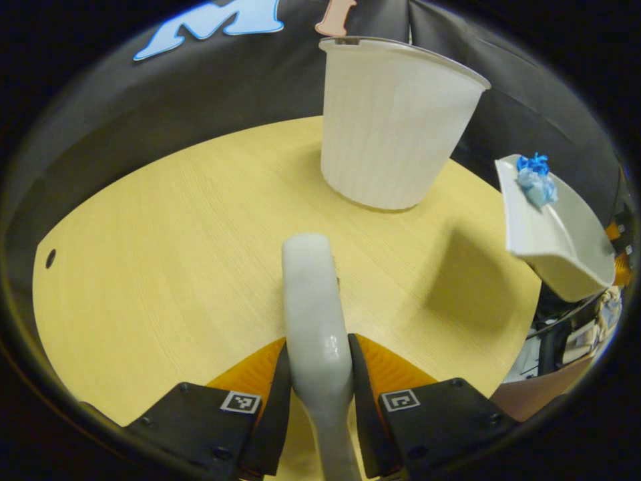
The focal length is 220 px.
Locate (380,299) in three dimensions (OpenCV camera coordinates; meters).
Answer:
(0.072, 0.080, 0.239)

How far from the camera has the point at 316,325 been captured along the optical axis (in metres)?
0.121

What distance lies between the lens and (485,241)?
326 millimetres

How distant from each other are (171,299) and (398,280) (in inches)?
11.32

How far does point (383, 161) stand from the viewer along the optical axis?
258 millimetres

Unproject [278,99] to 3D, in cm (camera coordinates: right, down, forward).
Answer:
(-12.2, -47.3, 49.5)

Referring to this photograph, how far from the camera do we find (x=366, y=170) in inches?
11.10

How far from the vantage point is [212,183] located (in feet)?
1.140

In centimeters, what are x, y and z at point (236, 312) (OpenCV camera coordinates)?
(-9.3, 9.1, 21.1)

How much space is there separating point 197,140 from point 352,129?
443 mm

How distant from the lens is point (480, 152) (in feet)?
2.140

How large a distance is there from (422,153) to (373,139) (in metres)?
0.067

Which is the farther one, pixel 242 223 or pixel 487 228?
pixel 487 228

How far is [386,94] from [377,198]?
0.179 metres

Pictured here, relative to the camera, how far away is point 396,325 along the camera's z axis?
0.219 m

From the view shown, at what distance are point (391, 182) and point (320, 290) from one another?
22.2 centimetres

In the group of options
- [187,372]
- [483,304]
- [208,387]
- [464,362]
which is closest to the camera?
[208,387]

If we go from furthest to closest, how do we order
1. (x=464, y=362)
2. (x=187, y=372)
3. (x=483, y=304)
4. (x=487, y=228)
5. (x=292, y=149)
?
1. (x=292, y=149)
2. (x=487, y=228)
3. (x=483, y=304)
4. (x=464, y=362)
5. (x=187, y=372)

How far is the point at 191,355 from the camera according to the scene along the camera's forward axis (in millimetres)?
168

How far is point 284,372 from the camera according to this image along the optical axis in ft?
0.323

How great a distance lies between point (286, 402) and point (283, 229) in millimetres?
247

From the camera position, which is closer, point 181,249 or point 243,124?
point 181,249
